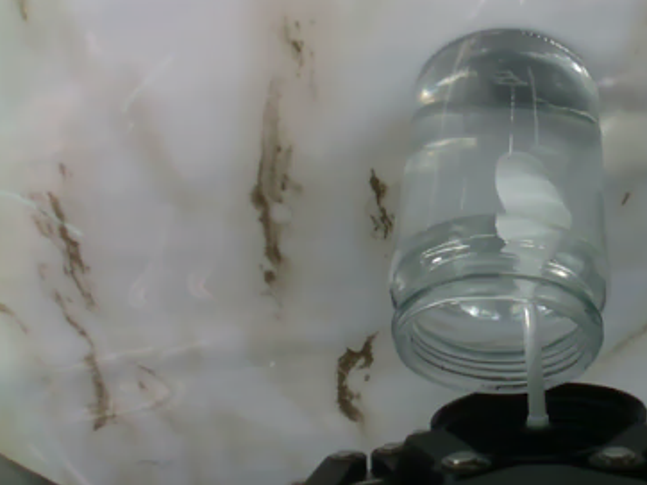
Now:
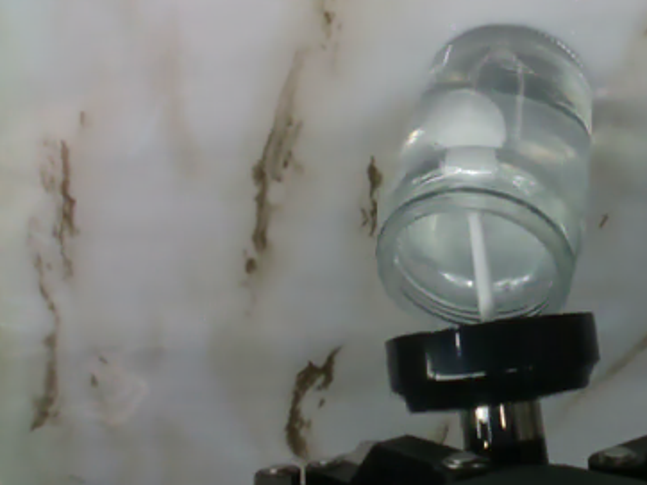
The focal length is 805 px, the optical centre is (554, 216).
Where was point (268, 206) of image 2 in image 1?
[275, 225]
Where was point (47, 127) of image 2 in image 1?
[29, 182]
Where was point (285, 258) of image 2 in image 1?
[302, 267]
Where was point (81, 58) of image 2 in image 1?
[44, 116]
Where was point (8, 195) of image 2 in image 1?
[9, 246]
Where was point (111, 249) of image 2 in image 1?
[126, 279]
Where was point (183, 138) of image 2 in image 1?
[171, 176]
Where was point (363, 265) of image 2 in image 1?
[383, 264]
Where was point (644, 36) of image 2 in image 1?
out of view
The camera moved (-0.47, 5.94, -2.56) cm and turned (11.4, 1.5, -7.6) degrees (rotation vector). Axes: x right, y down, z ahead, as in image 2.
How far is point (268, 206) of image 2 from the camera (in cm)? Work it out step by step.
Match in image 1: (275, 225)
Lens distortion: small
Without the rotation = (275, 225) rotated by (-11.4, -1.5, 7.6) degrees = (236, 348)
Shift in y = 348 - 206 = 142 px
Pixels from centre = 348 - 216 = 132 px
Depth = (focal length × move down - pixels from centre × move ahead) / shift = (805 × 5.94 - 132 × (-2.56)) / 142 = (4781.7 - (-337.92)) / 142 = 5119.62 / 142 = 36.1 cm
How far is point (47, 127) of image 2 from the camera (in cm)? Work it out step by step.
Match in image 1: (29, 182)
Lens distortion: small
Without the rotation = (29, 182) rotated by (-11.4, -1.5, 7.6) degrees = (-4, 271)
Shift in y = 271 - 127 = 144 px
Pixels from centre = 271 - 216 = 55 px
Depth = (focal length × move down - pixels from centre × move ahead) / shift = (805 × 5.94 - 55 × (-2.56)) / 144 = (4781.7 - (-140.8)) / 144 = 4922.5 / 144 = 34.2 cm
